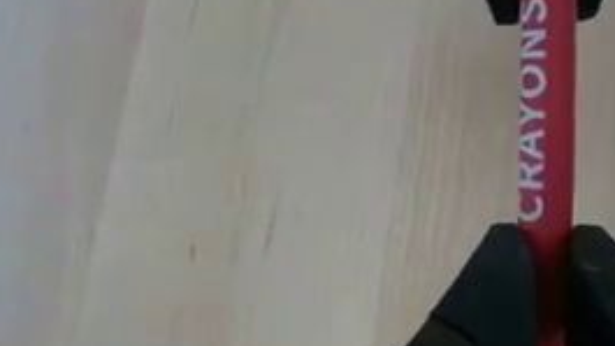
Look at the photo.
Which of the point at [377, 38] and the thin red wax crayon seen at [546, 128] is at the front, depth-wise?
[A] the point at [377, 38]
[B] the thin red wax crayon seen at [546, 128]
[B] the thin red wax crayon seen at [546, 128]
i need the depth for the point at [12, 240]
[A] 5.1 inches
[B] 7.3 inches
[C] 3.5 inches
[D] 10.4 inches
[D] 10.4 inches
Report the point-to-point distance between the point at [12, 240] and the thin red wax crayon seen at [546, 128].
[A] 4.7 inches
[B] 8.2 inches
[B] 8.2 inches
